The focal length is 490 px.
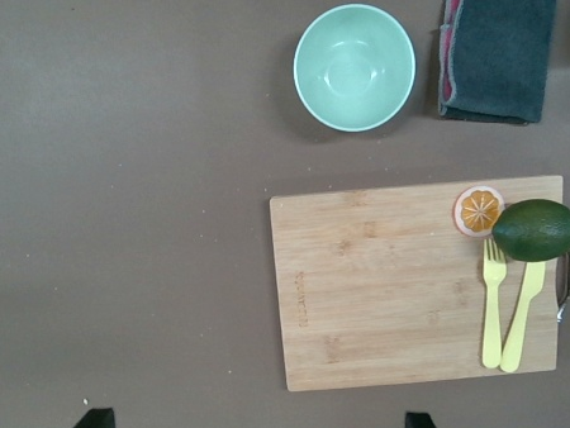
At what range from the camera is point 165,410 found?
607mm

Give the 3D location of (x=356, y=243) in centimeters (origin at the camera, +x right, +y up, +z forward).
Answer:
(8.1, -3.4, 55.6)

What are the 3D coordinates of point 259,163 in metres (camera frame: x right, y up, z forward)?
(-0.029, 0.056, 0.560)

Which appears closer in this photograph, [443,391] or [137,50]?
[137,50]

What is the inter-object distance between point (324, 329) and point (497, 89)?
1.067 ft

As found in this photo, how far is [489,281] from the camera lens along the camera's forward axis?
0.552 meters

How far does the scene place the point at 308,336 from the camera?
0.575 m

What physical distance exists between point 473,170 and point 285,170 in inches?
8.36

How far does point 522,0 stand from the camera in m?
0.512

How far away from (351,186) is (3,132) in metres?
0.398

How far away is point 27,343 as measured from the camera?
1.964 feet

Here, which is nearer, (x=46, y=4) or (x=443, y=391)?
(x=46, y=4)

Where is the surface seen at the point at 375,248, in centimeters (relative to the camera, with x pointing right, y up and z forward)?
(10.3, -4.0, 55.6)

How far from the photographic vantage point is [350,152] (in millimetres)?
555

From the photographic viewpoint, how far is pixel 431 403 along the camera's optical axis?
1.949 ft

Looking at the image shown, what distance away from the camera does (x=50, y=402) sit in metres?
0.609

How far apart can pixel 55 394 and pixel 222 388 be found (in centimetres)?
21.2

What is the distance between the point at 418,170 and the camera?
1.822 ft

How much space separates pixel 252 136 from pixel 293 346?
9.84 inches

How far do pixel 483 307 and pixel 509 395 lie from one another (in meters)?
0.130

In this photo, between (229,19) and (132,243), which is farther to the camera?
(132,243)
